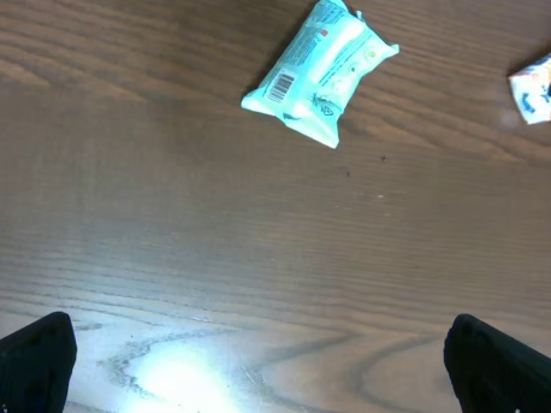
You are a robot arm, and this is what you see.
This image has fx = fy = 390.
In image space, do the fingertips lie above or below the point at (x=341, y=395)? Above
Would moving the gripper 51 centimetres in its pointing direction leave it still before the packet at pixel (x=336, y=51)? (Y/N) N
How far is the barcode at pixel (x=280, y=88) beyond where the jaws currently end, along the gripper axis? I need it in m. 0.244 metres
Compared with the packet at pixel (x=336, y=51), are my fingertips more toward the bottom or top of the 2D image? Bottom
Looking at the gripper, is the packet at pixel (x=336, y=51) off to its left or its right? Right
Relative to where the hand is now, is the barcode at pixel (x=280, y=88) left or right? Right
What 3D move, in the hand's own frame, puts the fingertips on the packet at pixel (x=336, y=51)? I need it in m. Right: 0.064 metres, up: 0.039 metres, forward: 0.268 metres
